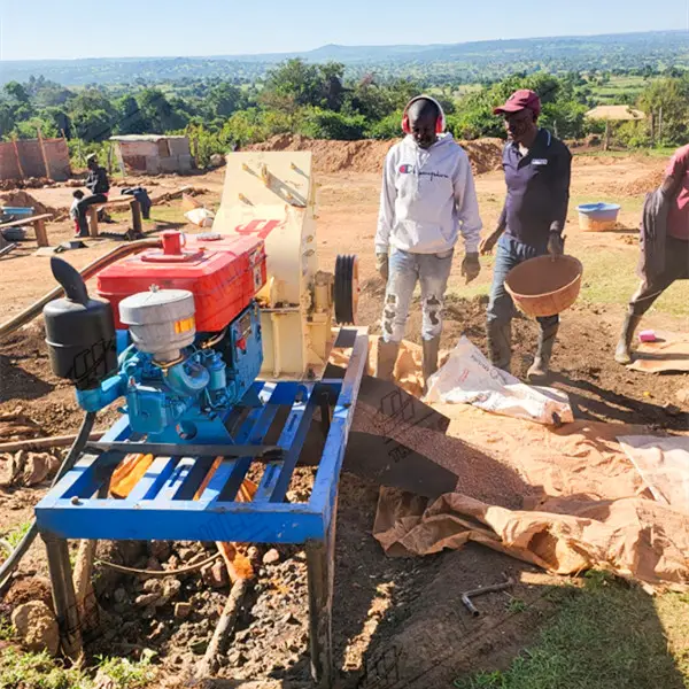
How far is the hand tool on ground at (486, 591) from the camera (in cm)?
278.2
